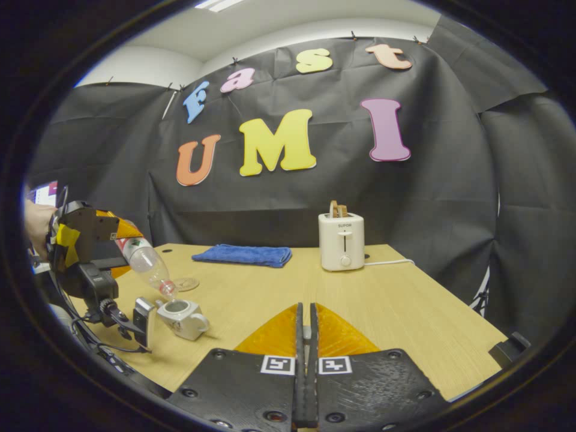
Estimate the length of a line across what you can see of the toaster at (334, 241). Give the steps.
Actual span ≈ 12.4 cm
Opposite edges: (319, 242), (363, 241)
Span in the image = √((363 - 319)² + (242 - 241)²) = 44 px
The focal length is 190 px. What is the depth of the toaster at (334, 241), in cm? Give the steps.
Distance = focal length × actual span / span in the image = 190 × 12.4 / 44 = 53.5 cm
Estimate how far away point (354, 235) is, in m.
0.50
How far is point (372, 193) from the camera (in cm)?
68.8
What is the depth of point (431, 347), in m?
0.17
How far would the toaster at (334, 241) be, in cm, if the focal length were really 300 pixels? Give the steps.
Distance = focal length × actual span / span in the image = 300 × 12.4 / 44 = 84.5 cm
